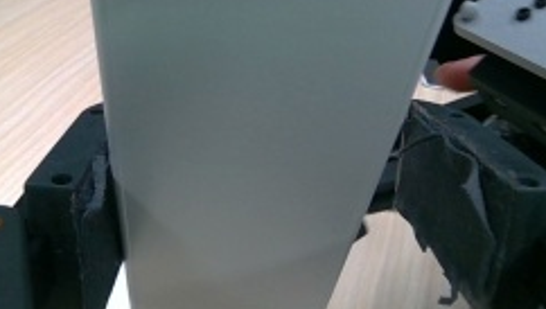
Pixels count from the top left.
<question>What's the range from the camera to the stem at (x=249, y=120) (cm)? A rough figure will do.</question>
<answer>7 centimetres</answer>
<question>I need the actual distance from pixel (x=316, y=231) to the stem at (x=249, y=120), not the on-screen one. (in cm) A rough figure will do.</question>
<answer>3 centimetres</answer>
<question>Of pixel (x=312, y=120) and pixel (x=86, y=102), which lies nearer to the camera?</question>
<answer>Pixel (x=312, y=120)</answer>
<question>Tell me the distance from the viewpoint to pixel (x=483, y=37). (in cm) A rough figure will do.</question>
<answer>15 centimetres</answer>
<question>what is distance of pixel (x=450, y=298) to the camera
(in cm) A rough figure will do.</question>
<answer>30 centimetres</answer>
